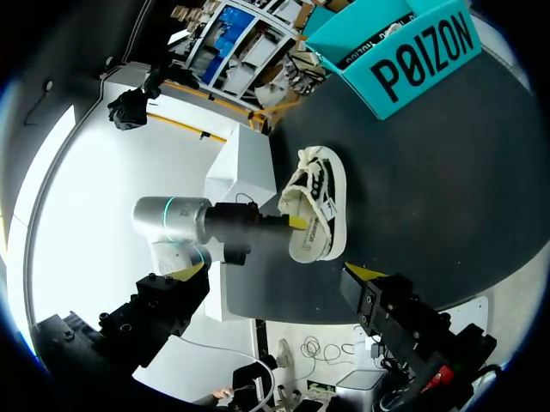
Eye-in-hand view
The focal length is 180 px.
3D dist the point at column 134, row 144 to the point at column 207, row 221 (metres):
1.93
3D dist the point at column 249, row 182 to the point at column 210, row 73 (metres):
2.13
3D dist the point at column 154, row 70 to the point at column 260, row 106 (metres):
1.68
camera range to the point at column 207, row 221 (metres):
0.32
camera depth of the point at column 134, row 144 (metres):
1.45
